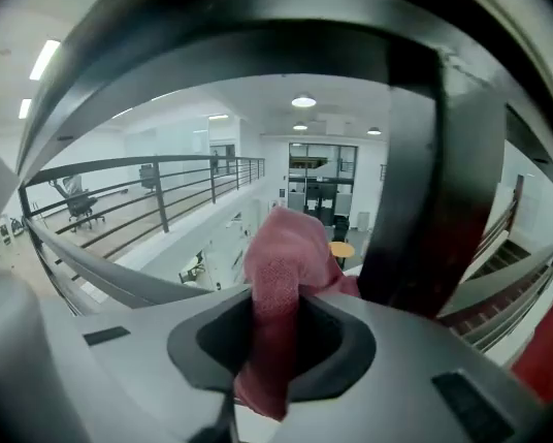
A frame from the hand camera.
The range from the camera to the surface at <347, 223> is 8.5 m.
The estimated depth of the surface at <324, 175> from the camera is 8.0 m.
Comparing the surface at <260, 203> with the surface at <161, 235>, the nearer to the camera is the surface at <161, 235>.
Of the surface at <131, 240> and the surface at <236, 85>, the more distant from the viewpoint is the surface at <236, 85>.
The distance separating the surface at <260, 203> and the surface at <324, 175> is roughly 3.9 m.
